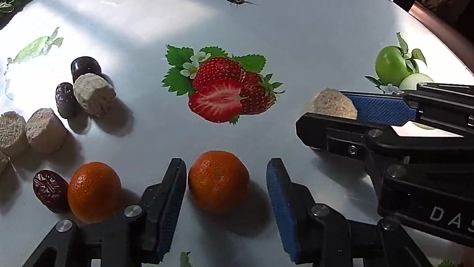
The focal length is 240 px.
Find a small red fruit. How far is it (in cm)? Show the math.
Position in the image: (215, 101)
Opposite edges: (188, 102), (240, 99)
Apparent size = √((240 - 188)² + (102 - 99)²) = 52 px
Physical size ≈ 3.5 cm
Depth = focal length × physical size / apparent size = 240 × 3.5 / 52 = 16.2 cm
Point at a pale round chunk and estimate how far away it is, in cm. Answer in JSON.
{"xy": [46, 133], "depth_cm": 11.9}
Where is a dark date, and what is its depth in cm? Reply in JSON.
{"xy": [48, 184], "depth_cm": 10.2}
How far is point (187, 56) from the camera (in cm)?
18.7
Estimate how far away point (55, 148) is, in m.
0.128
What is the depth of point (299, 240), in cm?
6.6
